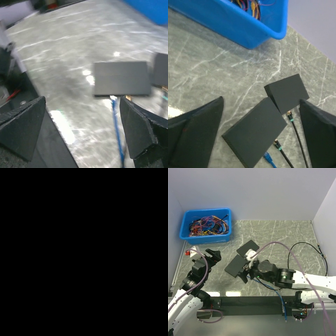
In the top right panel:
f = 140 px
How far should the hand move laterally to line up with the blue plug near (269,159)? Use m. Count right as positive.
0.012
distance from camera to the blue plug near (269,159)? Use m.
0.344
